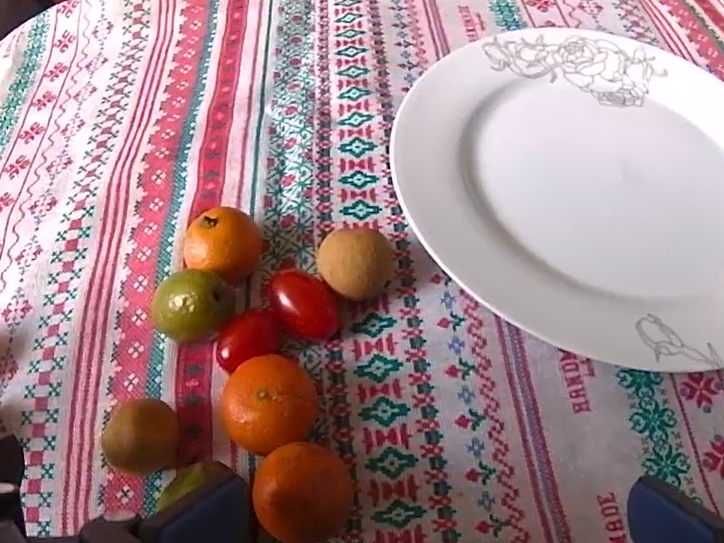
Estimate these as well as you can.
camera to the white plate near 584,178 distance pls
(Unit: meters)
Looks like 0.260 m.
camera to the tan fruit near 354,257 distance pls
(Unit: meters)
Looks like 0.213 m.
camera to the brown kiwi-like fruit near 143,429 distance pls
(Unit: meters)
Looks like 0.181 m.
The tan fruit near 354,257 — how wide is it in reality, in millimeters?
roughly 29 mm
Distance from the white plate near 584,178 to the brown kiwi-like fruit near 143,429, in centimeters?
Around 21.2 cm, point to point.
